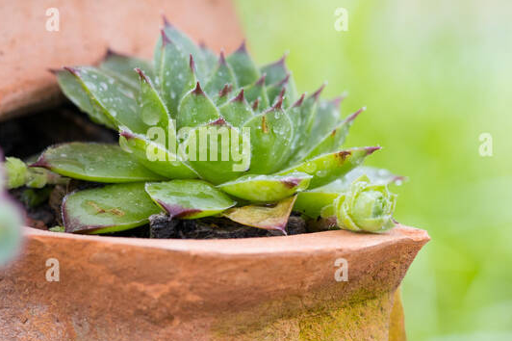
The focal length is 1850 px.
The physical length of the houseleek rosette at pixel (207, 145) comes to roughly 9.2 cm.
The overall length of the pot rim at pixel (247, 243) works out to 9.0 cm.
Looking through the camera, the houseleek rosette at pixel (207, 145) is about 42.7 cm away.
